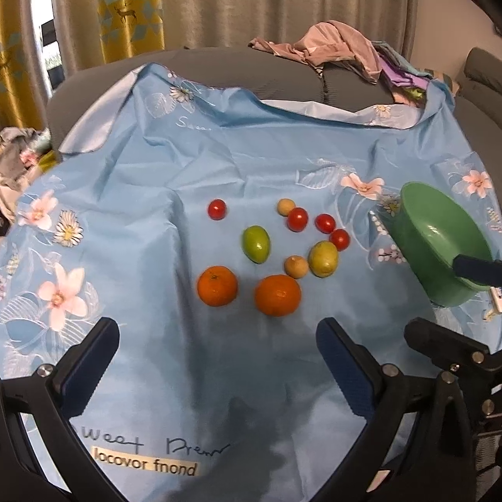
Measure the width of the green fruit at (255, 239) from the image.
3.3 cm.
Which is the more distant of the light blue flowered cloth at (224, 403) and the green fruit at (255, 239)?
The green fruit.
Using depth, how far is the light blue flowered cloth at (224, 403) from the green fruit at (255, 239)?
17.6 cm.
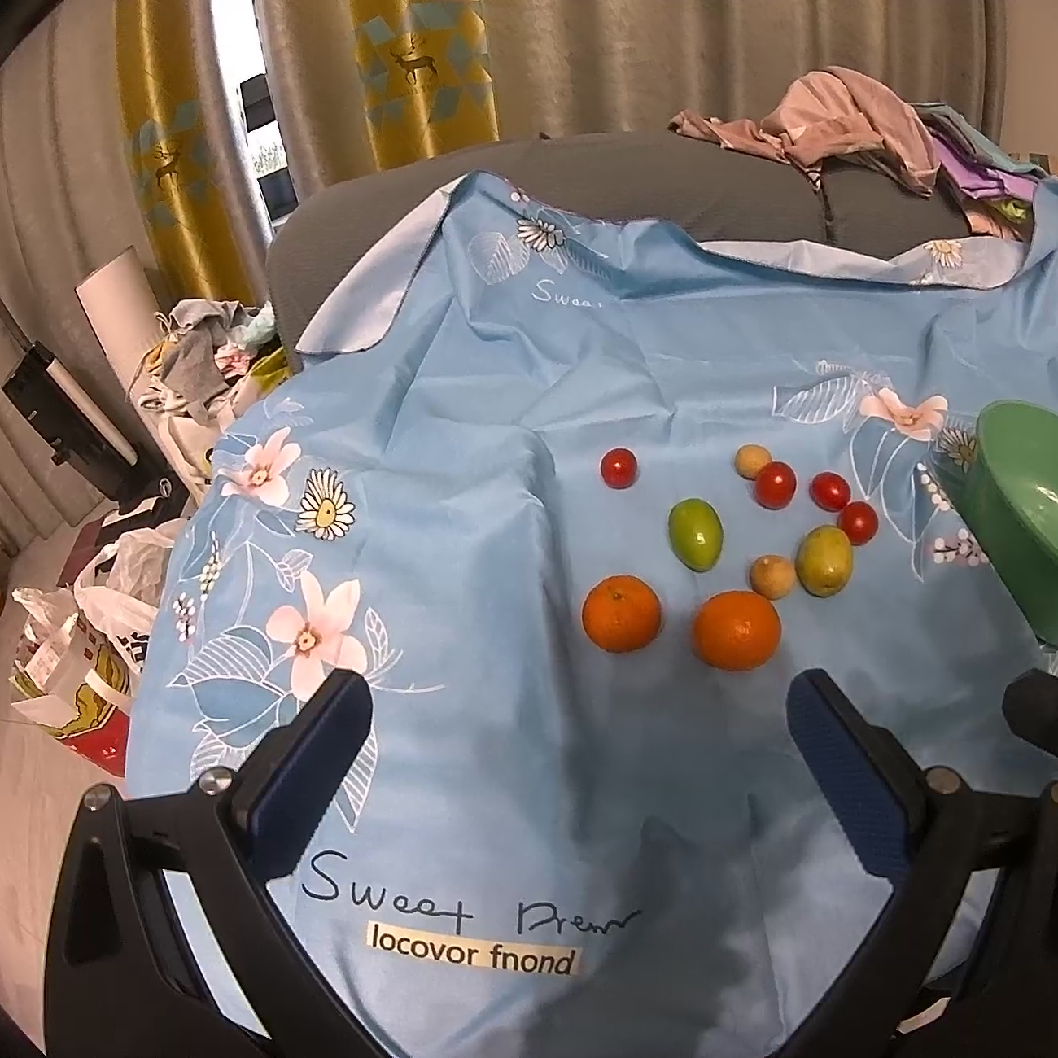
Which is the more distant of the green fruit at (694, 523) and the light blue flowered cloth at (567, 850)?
The green fruit.
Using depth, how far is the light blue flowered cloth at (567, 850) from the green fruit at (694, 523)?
19.5 cm.
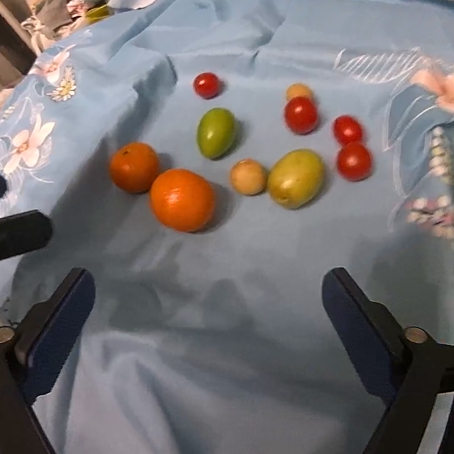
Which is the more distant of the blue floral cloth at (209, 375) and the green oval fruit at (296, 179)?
The green oval fruit.
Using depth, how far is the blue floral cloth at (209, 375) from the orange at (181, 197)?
11.2 cm.
